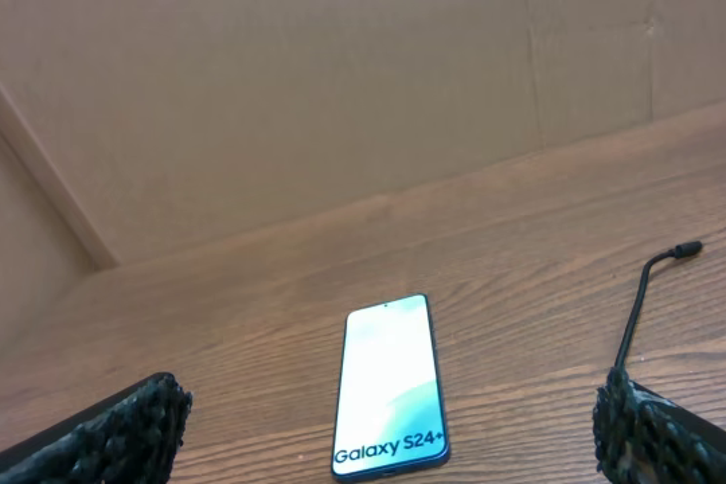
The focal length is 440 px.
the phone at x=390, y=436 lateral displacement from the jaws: left 0.3 centimeters
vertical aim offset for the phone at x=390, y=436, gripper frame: down 15.7 centimeters
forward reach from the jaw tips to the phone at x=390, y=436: 12.1 centimeters
